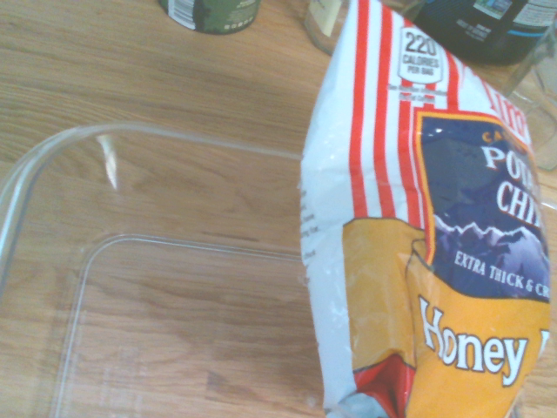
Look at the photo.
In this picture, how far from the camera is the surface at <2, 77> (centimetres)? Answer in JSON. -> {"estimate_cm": 31.5}
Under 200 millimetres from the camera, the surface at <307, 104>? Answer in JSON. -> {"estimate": false}
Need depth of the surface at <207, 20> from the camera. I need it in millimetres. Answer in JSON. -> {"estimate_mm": 365}
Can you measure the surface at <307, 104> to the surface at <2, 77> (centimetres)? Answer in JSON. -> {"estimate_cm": 19.2}
